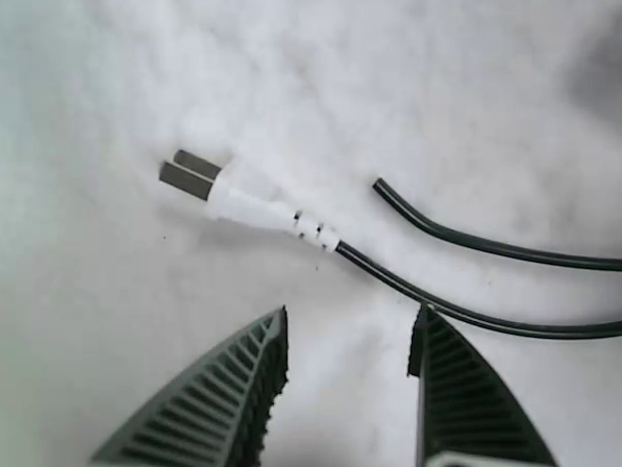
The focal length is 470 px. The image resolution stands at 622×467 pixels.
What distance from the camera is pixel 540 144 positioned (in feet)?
0.426

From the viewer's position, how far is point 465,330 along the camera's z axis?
0.141m

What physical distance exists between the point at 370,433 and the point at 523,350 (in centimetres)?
5.4

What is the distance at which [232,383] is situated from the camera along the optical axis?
0.096 metres

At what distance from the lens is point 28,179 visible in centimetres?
15.9

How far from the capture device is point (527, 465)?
2.77 inches

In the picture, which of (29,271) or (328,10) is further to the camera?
(29,271)

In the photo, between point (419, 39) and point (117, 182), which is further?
point (117, 182)

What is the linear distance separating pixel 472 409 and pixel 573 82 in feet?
0.304

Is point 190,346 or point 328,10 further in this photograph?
point 190,346

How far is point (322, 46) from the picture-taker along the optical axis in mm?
136

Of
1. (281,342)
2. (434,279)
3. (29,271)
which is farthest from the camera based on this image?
(29,271)

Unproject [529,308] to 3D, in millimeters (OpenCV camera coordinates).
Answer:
(64, 22, 136)

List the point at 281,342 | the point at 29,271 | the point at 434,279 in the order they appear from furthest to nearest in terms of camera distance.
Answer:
the point at 29,271, the point at 434,279, the point at 281,342

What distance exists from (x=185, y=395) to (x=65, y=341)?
0.319 feet

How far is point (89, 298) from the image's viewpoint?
161 mm

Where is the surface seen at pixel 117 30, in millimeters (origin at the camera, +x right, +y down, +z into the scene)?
(-59, -62, 146)

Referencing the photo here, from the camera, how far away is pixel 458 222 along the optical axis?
0.447 ft

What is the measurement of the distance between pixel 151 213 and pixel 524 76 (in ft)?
0.386

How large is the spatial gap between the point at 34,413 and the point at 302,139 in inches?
5.49

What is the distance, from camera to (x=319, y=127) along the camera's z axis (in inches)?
5.49

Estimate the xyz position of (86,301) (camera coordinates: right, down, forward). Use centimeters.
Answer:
(-7.6, 2.3, 16.2)

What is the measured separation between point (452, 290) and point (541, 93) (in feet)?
0.196
